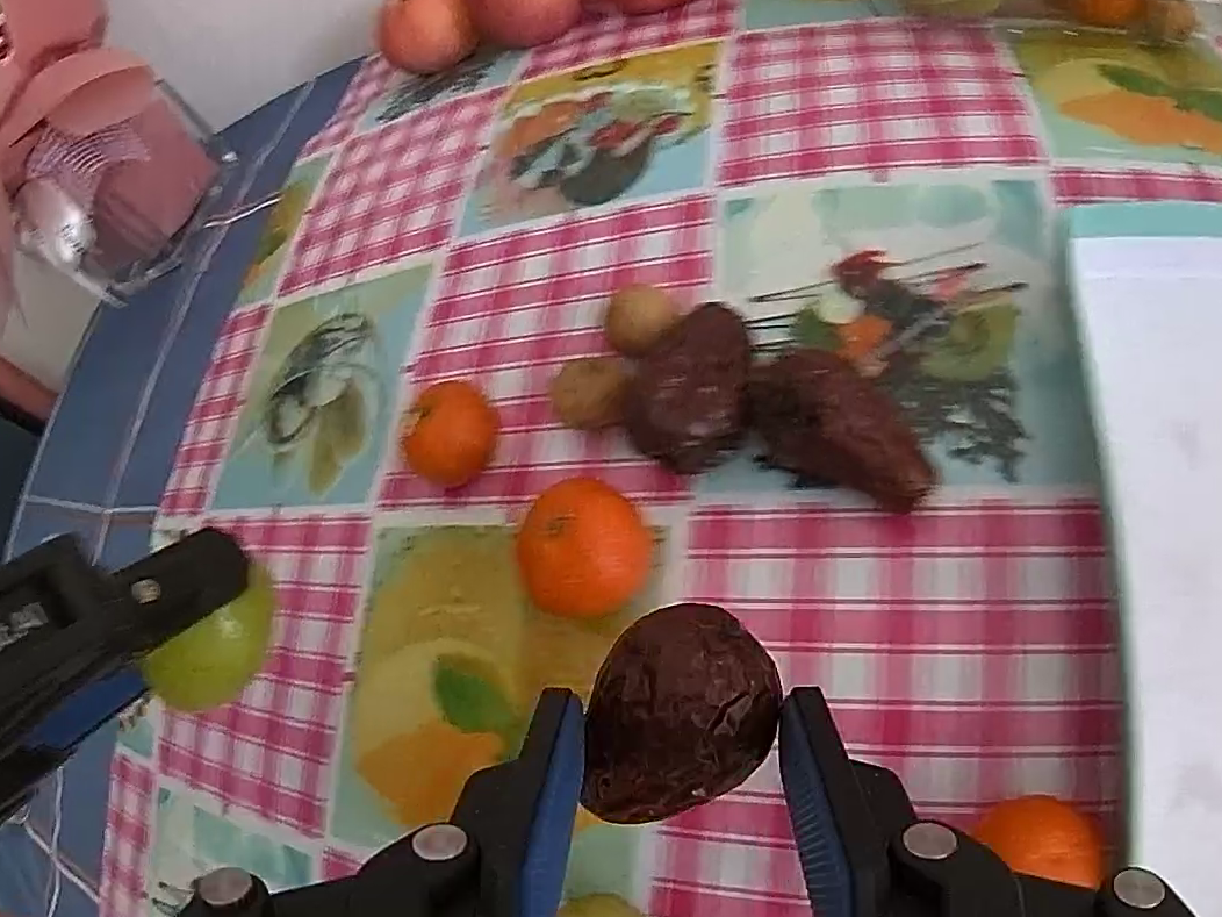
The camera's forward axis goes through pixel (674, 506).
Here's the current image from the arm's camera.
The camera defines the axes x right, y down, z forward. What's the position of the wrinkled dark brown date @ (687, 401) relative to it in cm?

0.3, -3.3, 18.9

